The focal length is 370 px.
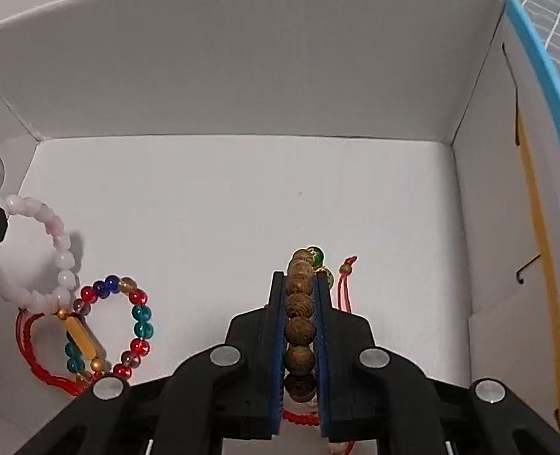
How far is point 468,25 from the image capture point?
0.452ft

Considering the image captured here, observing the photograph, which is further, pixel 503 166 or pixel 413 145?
pixel 413 145

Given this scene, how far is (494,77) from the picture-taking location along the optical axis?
5.60 inches

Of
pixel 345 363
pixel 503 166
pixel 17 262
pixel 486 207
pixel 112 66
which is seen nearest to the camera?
pixel 345 363

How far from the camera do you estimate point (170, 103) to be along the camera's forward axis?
0.215m

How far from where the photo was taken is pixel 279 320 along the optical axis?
0.095 meters

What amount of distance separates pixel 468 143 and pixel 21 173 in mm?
321

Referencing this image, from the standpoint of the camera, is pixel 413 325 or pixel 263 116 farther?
pixel 263 116

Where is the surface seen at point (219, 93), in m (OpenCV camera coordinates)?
(-0.036, -0.077, 0.205)

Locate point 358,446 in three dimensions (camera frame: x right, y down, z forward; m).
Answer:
(0.036, 0.108, 0.157)

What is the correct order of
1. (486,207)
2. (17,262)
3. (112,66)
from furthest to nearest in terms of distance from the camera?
1. (17,262)
2. (112,66)
3. (486,207)

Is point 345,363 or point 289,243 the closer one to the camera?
point 345,363

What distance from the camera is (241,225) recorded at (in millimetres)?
213

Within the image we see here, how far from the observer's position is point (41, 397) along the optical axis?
18.0 centimetres

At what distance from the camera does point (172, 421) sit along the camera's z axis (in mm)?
58

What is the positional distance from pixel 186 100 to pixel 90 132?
0.096 metres

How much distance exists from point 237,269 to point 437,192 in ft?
0.407

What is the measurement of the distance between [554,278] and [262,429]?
99mm

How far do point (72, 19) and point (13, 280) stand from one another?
0.581 ft

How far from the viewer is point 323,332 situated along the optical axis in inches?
3.52

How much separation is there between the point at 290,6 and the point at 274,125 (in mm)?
87

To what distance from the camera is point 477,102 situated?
17.0 cm

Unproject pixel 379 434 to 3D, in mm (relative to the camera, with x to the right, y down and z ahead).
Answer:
(19, 42, 64)
